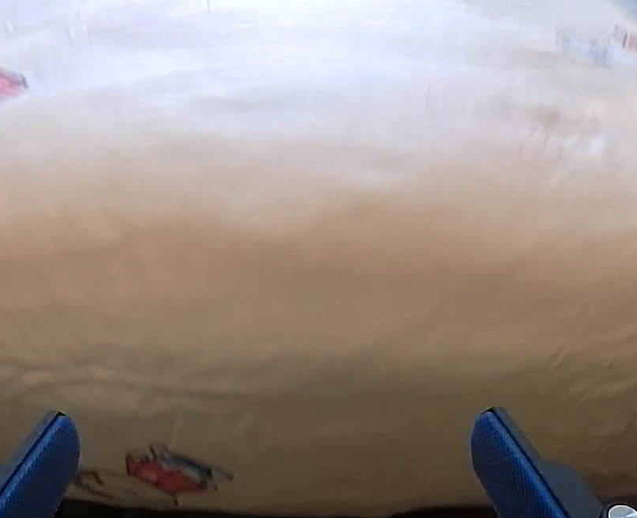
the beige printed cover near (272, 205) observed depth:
185 millimeters
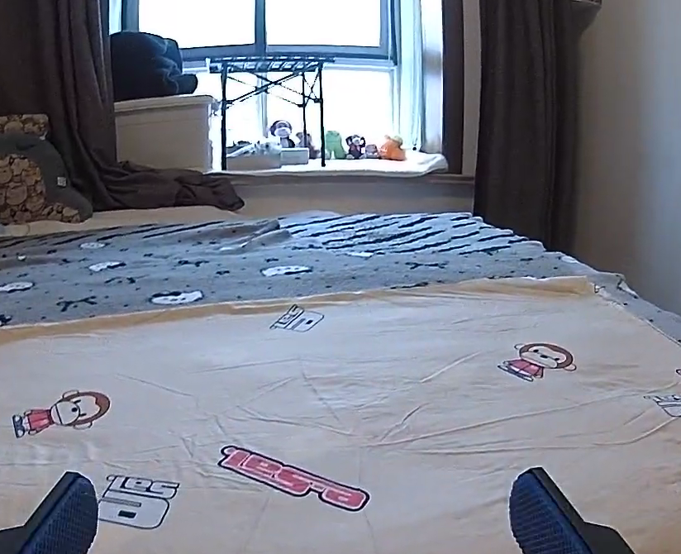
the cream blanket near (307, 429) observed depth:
487 millimeters
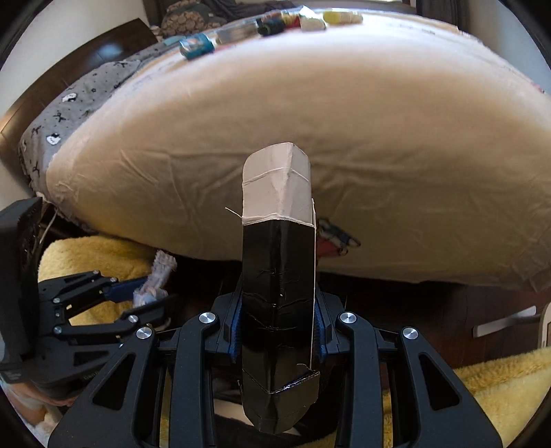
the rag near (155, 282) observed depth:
162 millimeters
